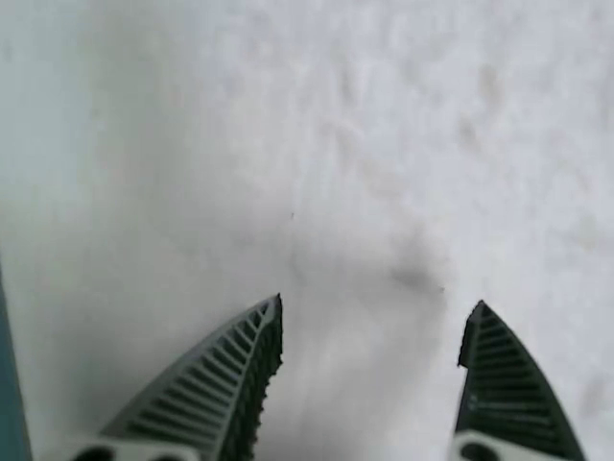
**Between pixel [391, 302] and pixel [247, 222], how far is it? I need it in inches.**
I'd say 2.2 in.

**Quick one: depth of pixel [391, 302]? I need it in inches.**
Close to 5.4 in.

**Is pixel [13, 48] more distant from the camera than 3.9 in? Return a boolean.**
true

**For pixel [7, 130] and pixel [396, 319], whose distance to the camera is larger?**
That would be pixel [7, 130].

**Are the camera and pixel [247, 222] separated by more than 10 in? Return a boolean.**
false

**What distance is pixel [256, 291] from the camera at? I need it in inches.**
Maybe 5.8 in.

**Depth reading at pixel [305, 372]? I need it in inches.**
About 5.7 in.

